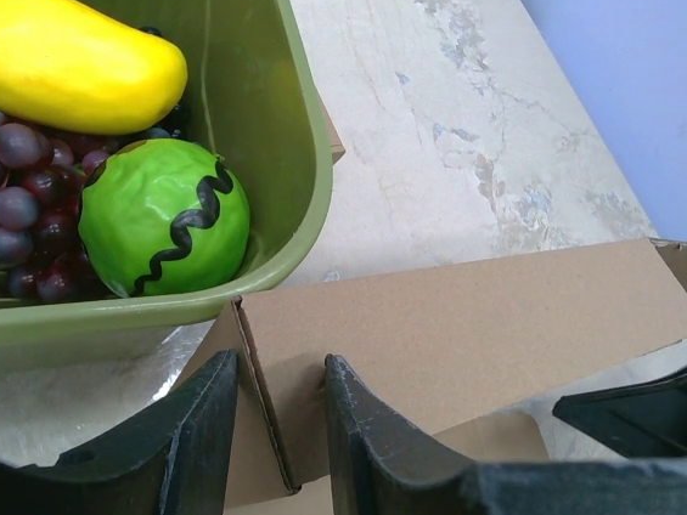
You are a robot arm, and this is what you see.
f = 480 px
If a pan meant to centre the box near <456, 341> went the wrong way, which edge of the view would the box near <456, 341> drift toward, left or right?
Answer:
Right
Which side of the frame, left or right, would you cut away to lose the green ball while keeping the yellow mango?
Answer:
Right
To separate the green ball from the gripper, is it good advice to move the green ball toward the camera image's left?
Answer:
Yes
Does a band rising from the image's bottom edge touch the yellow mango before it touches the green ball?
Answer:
No
